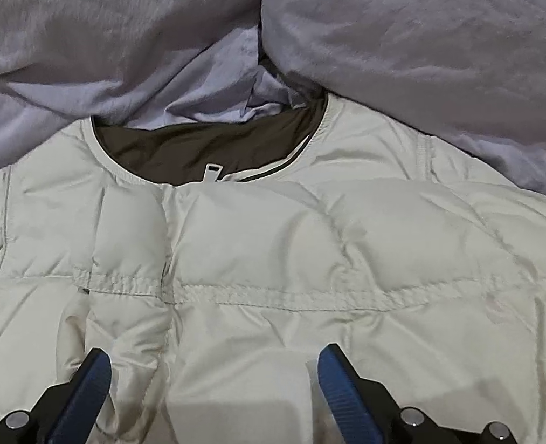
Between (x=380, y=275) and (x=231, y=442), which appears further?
(x=380, y=275)

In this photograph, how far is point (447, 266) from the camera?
5.60 inches

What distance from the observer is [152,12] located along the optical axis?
20.9 cm

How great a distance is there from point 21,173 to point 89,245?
118 mm

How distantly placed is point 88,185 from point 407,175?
223mm

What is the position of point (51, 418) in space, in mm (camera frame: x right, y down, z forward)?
(-54, 49, 59)

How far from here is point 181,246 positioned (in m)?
0.16

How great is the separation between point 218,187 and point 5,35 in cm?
23.7

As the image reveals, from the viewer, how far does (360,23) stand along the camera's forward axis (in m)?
0.20

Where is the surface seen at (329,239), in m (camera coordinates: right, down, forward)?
(0.028, 0.008, 0.164)

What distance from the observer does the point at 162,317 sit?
0.446 ft

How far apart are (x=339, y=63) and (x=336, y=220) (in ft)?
0.44

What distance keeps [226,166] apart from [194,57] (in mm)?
112

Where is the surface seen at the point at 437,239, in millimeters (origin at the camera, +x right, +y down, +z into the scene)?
(84, 6, 154)

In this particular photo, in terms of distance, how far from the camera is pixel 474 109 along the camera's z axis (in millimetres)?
221

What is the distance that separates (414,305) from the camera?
135 millimetres

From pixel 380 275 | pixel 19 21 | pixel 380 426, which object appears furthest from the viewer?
pixel 19 21

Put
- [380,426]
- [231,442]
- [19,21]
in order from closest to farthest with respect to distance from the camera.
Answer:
[380,426], [231,442], [19,21]

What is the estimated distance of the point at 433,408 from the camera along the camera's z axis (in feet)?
0.33

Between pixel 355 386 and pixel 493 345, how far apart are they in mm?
72

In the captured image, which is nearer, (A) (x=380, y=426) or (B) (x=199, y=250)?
(A) (x=380, y=426)

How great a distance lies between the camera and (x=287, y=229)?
0.17 meters

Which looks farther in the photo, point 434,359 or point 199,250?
point 199,250
